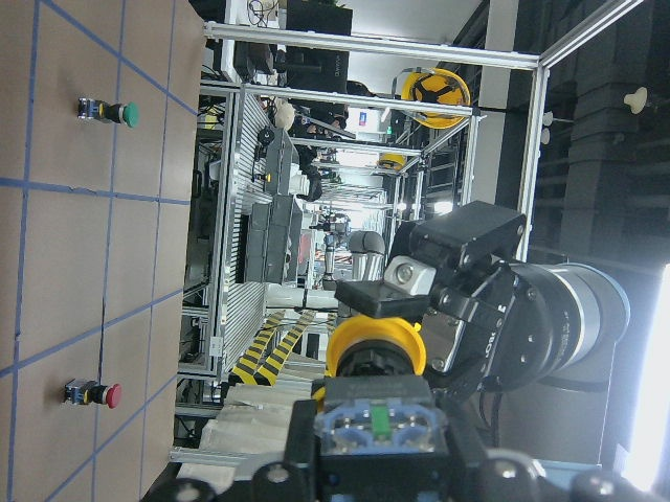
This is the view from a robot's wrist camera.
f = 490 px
Give me the difference in range between point (102, 340) and point (84, 50), the first being farther.
A: 9.1 centimeters
B: 15.4 centimeters
C: 3.2 centimeters
D: 5.4 centimeters
B

Compared to point (489, 237), how much farther from the lens is point (24, 181)?
A: 25.8 centimeters
B: 40.4 centimeters
B

What's the depth to point (187, 139)?
A: 125.1 centimeters
B: 864.2 centimeters
C: 238.3 centimeters
D: 453.8 centimeters
A

